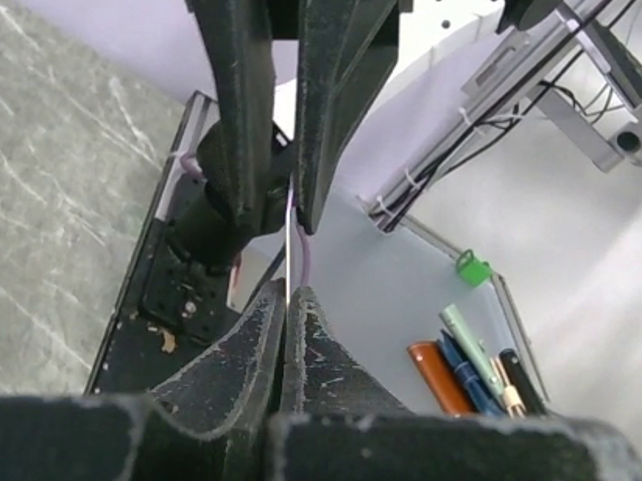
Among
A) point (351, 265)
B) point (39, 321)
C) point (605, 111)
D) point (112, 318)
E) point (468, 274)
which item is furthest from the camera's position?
point (468, 274)

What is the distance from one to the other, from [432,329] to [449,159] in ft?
0.702

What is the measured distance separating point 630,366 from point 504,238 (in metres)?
0.458

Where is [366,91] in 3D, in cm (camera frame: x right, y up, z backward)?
(1.5, 4.8, -19.7)

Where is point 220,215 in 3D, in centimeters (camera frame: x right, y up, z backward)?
(-8.2, 2.1, -50.0)

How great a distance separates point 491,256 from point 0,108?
0.791 metres

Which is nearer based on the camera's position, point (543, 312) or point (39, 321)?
point (39, 321)

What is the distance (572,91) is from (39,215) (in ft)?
2.090

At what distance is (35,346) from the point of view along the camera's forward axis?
1.277ft

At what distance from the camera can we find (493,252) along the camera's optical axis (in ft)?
3.431

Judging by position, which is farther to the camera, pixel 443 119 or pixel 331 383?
pixel 443 119

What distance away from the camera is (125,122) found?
0.622 meters

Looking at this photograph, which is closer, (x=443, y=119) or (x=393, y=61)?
(x=393, y=61)

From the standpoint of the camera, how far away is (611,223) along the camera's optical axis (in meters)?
1.023

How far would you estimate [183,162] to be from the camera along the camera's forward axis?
2.049 ft

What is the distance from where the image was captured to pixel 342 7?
0.149 meters

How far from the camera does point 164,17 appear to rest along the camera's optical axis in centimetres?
69.6

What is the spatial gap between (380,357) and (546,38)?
0.410m

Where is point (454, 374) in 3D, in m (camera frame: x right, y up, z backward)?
(0.142, -0.143, -0.656)

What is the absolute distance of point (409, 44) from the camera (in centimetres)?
44.9

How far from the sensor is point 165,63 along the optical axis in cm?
73.2

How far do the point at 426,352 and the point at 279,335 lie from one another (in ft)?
1.880

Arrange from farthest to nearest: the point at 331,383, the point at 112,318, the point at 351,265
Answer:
the point at 351,265 > the point at 112,318 > the point at 331,383
